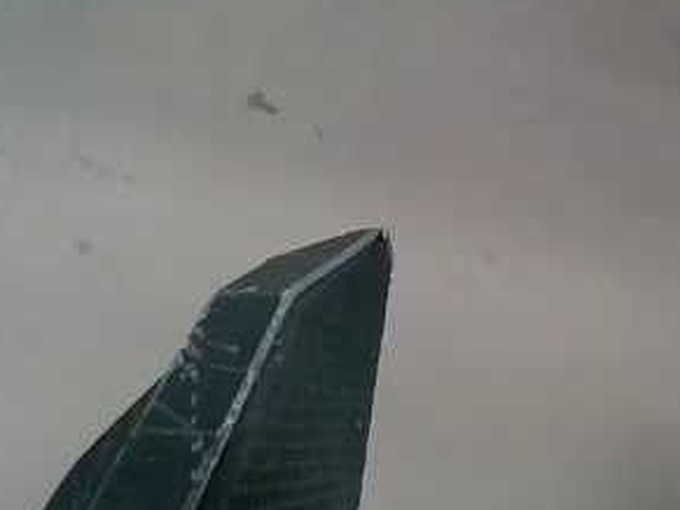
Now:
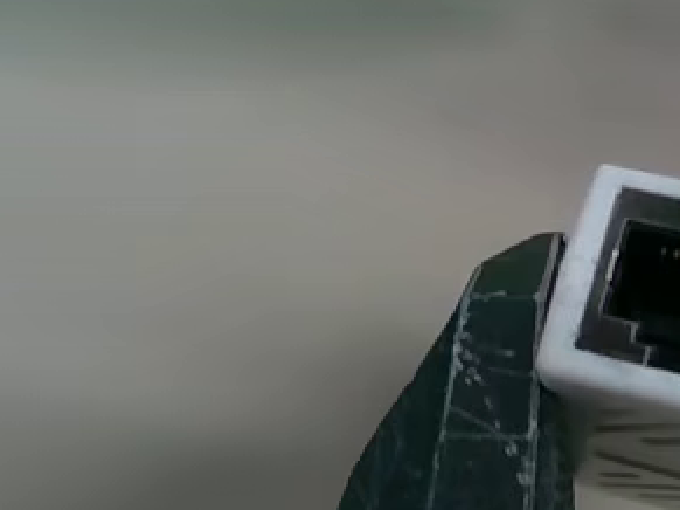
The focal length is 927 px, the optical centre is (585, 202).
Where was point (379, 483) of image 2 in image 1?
on the gripper
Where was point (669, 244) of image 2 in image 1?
moved
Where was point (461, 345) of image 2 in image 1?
on the gripper
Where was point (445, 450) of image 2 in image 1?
on the gripper
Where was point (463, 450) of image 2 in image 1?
on the gripper
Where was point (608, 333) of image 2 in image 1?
on the gripper
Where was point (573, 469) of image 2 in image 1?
on the gripper
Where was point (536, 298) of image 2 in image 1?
on the gripper
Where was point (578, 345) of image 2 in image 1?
moved
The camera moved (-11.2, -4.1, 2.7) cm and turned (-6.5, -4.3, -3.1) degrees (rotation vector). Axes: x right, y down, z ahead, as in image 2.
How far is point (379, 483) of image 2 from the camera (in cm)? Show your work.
Match in image 1: it moves with the camera, so can't triangulate
Depth by eye ≈ 6.2 cm
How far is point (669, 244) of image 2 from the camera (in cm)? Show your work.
Match in image 1: it moved, so can't triangulate
Depth by eye ≈ 7.7 cm
